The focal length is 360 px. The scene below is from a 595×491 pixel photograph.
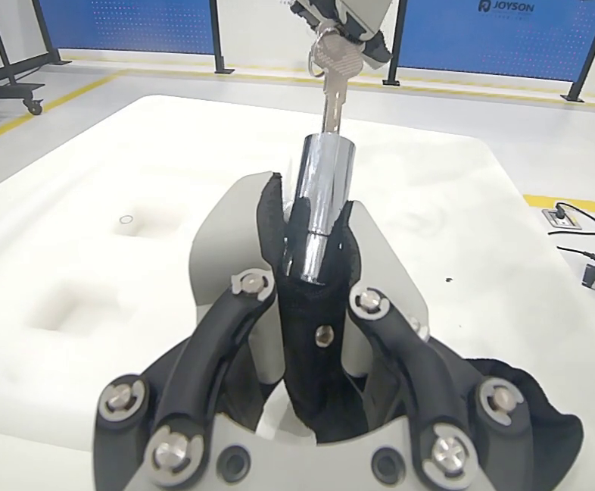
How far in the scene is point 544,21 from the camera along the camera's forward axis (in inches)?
92.70

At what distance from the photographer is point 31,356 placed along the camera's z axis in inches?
7.90

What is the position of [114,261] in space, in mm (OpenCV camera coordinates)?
(-131, 11, 266)

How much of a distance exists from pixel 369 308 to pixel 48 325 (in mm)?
225

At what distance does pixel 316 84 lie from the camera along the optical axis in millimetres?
2775

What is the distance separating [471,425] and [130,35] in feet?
12.11

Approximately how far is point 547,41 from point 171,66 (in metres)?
3.07

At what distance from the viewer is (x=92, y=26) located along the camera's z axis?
9.581 ft

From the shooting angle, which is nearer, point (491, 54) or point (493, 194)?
point (493, 194)

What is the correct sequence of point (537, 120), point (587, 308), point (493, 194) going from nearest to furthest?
point (587, 308) < point (493, 194) < point (537, 120)

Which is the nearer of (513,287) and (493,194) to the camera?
(513,287)

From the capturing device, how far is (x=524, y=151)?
1951mm

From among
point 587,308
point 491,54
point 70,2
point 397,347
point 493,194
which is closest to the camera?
point 397,347

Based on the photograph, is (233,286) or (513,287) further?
(513,287)

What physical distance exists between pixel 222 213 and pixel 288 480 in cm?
6.4

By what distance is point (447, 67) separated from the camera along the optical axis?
2675 mm

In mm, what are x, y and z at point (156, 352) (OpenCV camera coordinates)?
(-78, 59, 208)

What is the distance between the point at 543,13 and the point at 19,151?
11.265 feet

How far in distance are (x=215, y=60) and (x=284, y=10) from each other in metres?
0.72

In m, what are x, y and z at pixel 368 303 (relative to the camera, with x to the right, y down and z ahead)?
(0.016, 0.013, 0.084)

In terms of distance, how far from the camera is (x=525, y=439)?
70 millimetres

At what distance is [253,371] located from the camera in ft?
0.28

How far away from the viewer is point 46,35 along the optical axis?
9.876 feet
